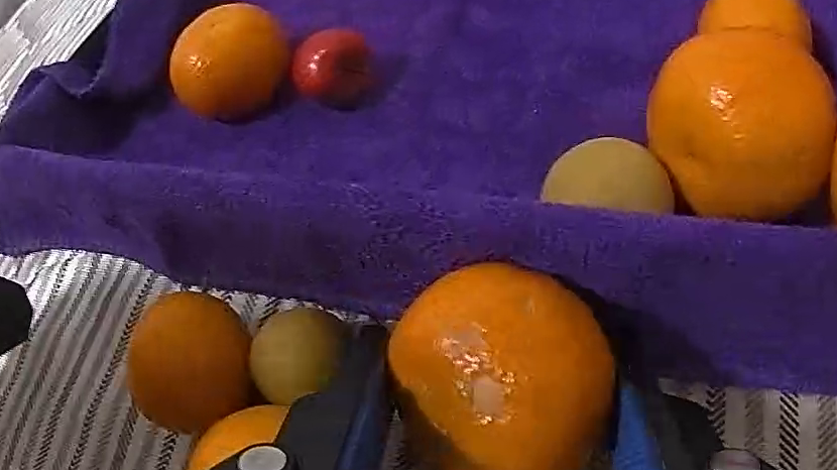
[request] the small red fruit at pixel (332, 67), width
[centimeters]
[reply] 2.5 centimeters
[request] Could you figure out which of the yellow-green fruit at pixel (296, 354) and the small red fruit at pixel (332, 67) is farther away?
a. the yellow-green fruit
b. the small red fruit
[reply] b
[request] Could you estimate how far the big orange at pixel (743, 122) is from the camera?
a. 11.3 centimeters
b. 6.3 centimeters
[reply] a
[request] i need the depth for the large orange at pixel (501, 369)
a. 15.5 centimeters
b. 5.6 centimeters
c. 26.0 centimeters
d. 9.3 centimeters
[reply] d
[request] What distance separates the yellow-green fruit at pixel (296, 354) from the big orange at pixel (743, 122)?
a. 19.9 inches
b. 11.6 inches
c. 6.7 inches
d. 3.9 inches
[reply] d
